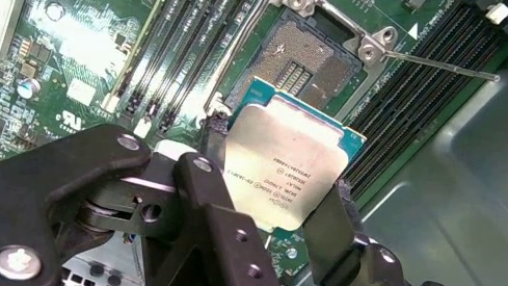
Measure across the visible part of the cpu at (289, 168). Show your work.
Physical size ≈ 4.3 cm
Edges: (228, 133), (328, 191)
Size in the image = sqrt((328 - 228)^2 + (191 - 133)^2) = 116 px
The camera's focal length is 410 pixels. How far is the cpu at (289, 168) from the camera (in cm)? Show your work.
Distance = focal length * physical size / size in the image = 410 * 4.3 / 116 = 15.2 cm
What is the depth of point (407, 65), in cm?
22.0
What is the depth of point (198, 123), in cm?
23.6
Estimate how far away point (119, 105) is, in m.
0.217
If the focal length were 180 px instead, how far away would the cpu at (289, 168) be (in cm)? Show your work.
Distance = focal length * physical size / size in the image = 180 * 4.3 / 116 = 6.7 cm
